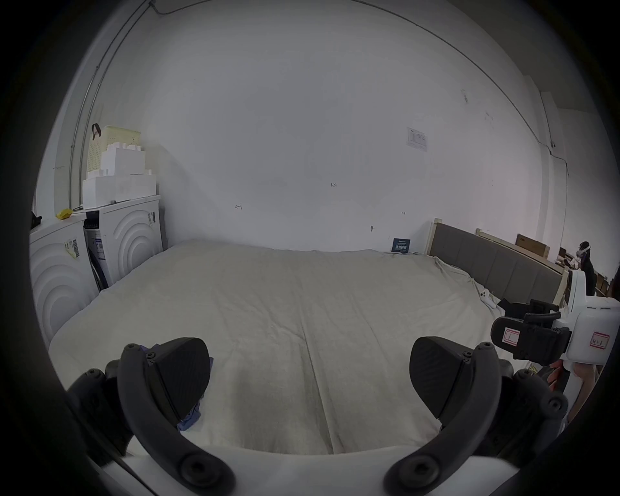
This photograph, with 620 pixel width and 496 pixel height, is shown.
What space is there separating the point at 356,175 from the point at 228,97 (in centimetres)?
109.9

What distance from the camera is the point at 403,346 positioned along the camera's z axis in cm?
46.8

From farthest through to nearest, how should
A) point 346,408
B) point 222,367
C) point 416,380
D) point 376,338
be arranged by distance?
point 376,338, point 222,367, point 346,408, point 416,380

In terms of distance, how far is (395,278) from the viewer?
2.997 ft

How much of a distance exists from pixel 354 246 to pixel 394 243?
14.48 inches

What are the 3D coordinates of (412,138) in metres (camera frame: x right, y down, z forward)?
(0.823, -0.893, 1.164)

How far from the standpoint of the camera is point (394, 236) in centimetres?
140.0

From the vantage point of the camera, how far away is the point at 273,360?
40.0 cm

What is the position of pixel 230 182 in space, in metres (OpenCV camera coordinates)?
(-0.546, -0.448, 1.125)

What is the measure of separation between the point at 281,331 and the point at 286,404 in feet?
0.76

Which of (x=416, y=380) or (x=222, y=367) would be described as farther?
(x=222, y=367)

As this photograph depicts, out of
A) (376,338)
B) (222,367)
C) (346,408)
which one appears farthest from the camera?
(376,338)

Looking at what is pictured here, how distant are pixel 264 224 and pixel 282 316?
81.6 centimetres

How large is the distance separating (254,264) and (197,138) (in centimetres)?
100.6

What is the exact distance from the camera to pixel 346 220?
1.31 metres

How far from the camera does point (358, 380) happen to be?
0.36 metres

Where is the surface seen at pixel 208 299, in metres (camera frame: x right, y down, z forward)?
(-0.369, 0.183, 0.582)

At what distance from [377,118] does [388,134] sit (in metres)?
0.15

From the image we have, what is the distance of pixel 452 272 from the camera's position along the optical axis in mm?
984

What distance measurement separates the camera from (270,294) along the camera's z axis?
68.0 centimetres

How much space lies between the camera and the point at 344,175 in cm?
120.7

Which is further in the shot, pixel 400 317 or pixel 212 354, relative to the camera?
pixel 400 317

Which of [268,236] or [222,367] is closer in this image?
[222,367]
